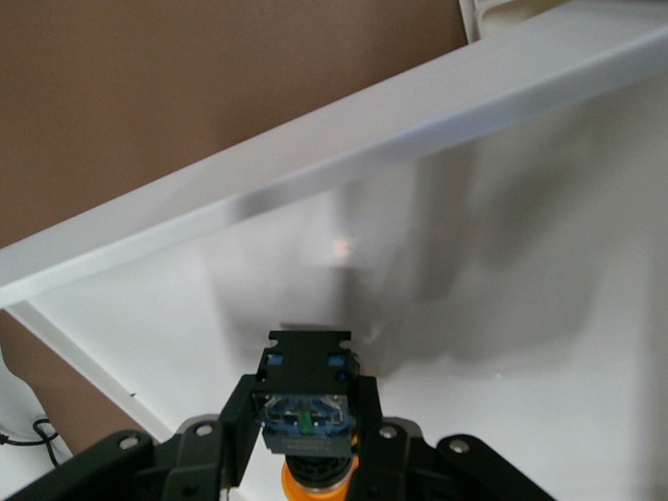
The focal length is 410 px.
- Does the gap between the lens and pixel column 238, row 434 exceed 6.4 cm?
A) Yes
B) No
- A
- Compared with pixel column 295, row 171, is the drawer floor at column 501, row 313 closer to the camera?
A) No
B) Yes
- A
- The drawer floor at column 501, row 313 from pixel column 400, row 236, distance?
A) 10 cm
B) 3 cm
C) 5 cm
- C
- Depth reading at pixel column 400, row 236?
A) 24 cm
B) 14 cm
- B
- Where along the depth axis is pixel column 307, row 50, counting from the camera?
A) 16 cm
B) 9 cm
C) 30 cm
- C
- I'm checking: pixel column 458, row 448 further than 5.2 cm from the camera?
A) Yes
B) No
- A
- What's the as-the-crow-flies distance from pixel column 153, row 481 to pixel column 461, row 453?
A) 8 cm
B) 20 cm
C) 13 cm
D) 31 cm
- A
